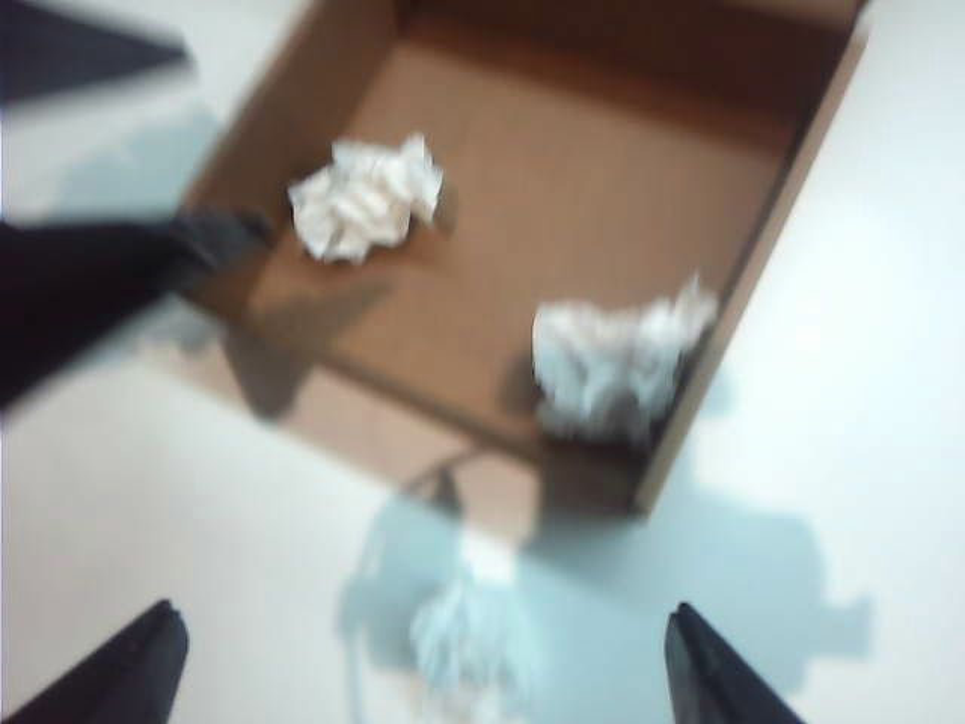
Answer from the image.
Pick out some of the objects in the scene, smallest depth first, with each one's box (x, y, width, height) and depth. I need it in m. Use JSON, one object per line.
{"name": "crumpled white paper", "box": [532, 276, 186, 167], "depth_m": 0.232}
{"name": "crumpled white paper", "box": [410, 572, 122, 152], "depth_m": 0.261}
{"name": "crumpled white paper", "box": [288, 134, 155, 128], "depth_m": 0.271}
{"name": "brown cardboard box", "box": [187, 0, 666, 507], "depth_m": 0.297}

